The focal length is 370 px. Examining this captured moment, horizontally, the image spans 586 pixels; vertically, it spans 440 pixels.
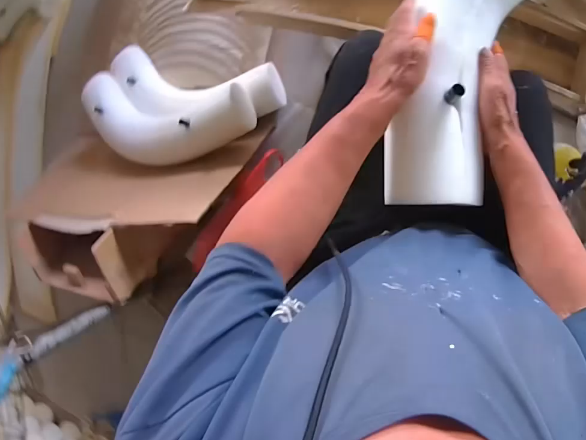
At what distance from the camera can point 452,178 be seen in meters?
0.39

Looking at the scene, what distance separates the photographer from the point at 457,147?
388 mm

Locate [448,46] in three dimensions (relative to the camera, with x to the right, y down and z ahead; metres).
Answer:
(0.177, -0.213, 0.382)

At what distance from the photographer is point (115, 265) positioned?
2.537 ft

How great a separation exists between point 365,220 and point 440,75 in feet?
0.66

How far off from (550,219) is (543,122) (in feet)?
0.64

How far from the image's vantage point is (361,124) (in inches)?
14.51

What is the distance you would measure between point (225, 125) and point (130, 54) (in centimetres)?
52.3

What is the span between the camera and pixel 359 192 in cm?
46.6

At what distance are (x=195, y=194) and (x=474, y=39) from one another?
1.978 feet

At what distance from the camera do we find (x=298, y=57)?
1.01m

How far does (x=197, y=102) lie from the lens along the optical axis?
84.9cm

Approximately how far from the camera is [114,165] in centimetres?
97.1

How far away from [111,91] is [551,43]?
3.734ft

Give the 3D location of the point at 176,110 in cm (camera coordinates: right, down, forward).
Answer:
(-30.2, -26.2, 85.8)

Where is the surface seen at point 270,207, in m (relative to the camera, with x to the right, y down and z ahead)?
(-0.022, -0.012, 0.356)

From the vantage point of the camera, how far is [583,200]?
826 mm

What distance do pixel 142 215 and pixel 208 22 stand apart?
70.2 centimetres
